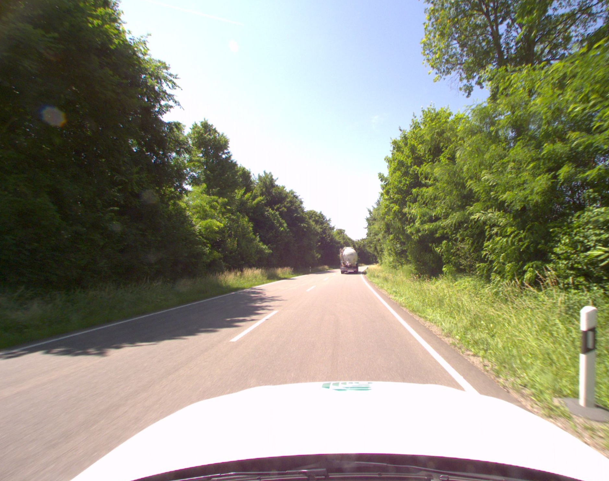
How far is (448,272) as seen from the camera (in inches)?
649

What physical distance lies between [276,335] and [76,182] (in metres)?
11.6

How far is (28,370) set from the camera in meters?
5.10

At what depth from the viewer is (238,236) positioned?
32658 millimetres

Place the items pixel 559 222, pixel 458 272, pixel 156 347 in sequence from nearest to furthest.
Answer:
pixel 156 347 < pixel 559 222 < pixel 458 272

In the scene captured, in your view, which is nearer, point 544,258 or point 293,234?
point 544,258

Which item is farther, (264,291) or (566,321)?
(264,291)

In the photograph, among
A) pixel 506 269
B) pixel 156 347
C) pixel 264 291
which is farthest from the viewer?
pixel 264 291

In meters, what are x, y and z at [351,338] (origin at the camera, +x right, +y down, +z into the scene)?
(1.01, 2.00, 6.32)

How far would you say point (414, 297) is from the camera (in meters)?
12.9

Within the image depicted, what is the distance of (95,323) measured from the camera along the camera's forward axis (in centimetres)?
903

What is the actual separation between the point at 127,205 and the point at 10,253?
6.41m

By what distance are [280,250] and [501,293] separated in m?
39.9

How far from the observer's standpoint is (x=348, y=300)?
41.8 feet

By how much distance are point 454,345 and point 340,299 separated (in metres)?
8.05

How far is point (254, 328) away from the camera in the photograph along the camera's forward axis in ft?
25.2

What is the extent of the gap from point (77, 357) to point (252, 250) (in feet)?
93.5

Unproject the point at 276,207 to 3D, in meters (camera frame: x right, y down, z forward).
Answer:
(-4.00, -4.95, 49.72)

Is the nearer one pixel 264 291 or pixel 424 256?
pixel 264 291

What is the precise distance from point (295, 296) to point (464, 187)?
29.7 feet

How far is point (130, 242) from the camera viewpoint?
16.6m

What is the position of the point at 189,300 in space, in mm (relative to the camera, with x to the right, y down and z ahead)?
(-4777, 2571, 13960)

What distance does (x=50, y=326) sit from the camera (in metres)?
8.79
